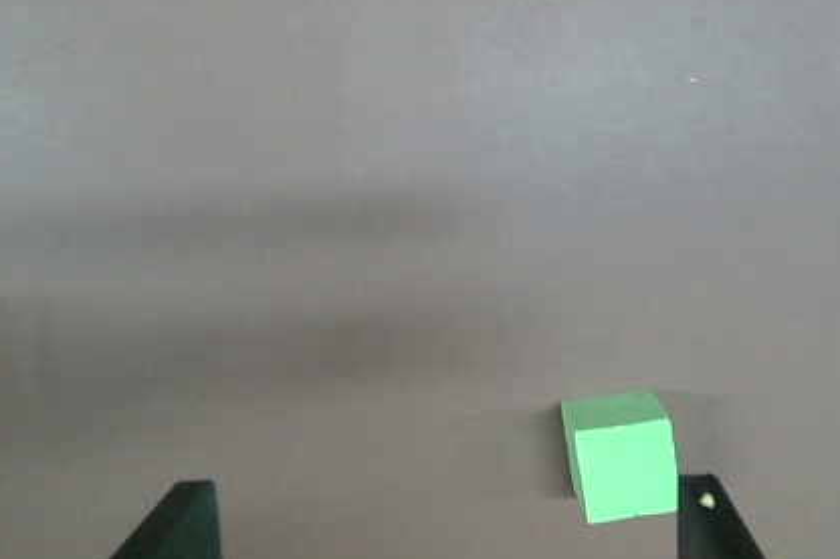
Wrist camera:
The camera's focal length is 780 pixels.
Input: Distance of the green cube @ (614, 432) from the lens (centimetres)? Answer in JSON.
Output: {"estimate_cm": 47.2}
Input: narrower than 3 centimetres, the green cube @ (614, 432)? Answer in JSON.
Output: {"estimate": false}
